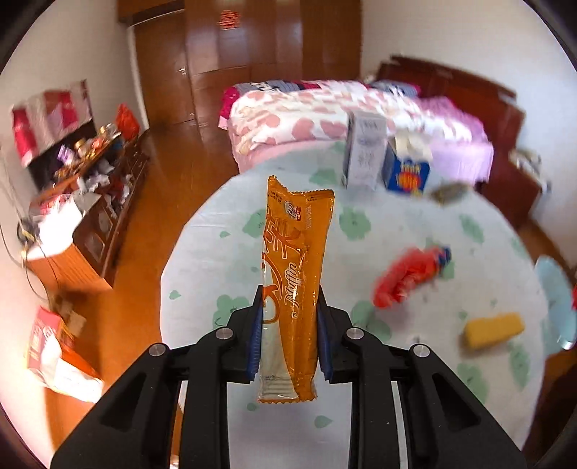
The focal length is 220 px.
Operator: the camera and the long orange snack wrapper at (x=294, y=274) less than 0.26 meters apart? Write 1 for yes and 0 for no.
Robot: 1
Operator: Please compute the straight-line distance between the red-and-blue twisted wrapper at (x=411, y=274) and the long orange snack wrapper at (x=294, y=274). Roughly is fine.
Robot: 0.17 meters
Operator: Relative to the camera, is the red-and-blue twisted wrapper at (x=411, y=274) nearer than point (x=374, y=365)? Write 1 for yes and 0 for no.
Robot: 0
Operator: How far into the scene is point (x=394, y=106), counting from the camera? Roughly is fine.
Robot: 1.06 meters
Operator: Point (x=298, y=205) — depth? Roughly is fine.
Robot: 0.13 meters
Operator: For this photo, is point (x=380, y=344) or point (x=335, y=109) closer to the camera?
Robot: point (x=380, y=344)
